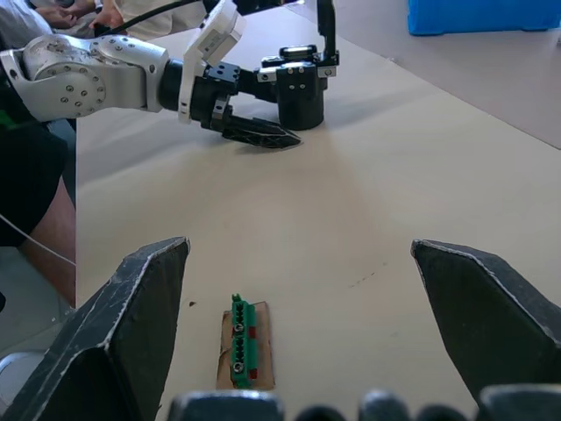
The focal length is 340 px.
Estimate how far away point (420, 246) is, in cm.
9.7
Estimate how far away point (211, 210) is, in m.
0.276
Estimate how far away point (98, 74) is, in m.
0.294
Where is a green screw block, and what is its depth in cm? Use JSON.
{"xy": [244, 317], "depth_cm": 19.0}
